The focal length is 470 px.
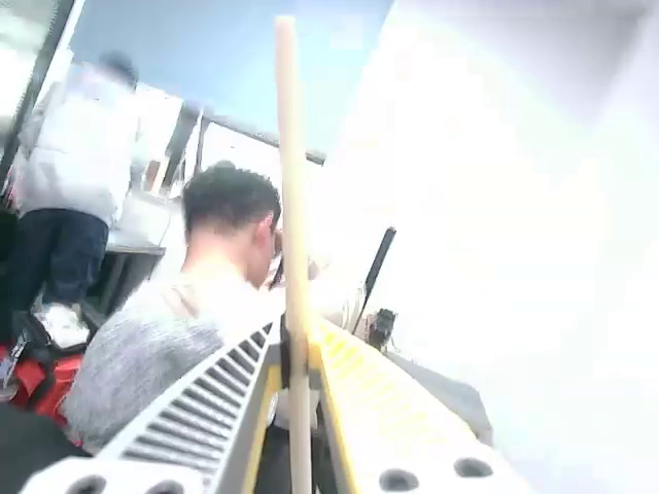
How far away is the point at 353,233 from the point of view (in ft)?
6.165

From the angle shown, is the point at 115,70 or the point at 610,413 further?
the point at 115,70

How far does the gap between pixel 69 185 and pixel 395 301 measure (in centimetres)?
123.1

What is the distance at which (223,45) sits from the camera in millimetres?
1976

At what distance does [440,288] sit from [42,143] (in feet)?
4.884

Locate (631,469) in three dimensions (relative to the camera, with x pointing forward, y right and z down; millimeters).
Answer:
(1127, 760, 554)

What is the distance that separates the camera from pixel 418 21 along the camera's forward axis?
1.829 meters

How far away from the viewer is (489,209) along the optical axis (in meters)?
1.733

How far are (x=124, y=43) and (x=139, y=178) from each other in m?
0.546

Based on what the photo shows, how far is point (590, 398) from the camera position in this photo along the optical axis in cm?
141.0

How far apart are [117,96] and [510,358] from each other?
66.73 inches

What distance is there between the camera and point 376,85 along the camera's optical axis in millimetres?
1870

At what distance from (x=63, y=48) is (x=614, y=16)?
2.050 metres

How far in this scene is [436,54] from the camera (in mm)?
1812

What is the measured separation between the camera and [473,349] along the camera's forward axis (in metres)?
1.689

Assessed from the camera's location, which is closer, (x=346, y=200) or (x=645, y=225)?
(x=645, y=225)

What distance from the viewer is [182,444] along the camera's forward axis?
0.080 m

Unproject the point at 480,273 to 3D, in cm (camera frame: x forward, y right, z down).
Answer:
(171.4, 59.2, 11.6)

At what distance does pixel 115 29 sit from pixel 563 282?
1.964m

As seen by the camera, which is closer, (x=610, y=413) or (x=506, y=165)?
(x=610, y=413)

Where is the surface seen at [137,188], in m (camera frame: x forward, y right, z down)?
(2.011, -0.774, -0.225)
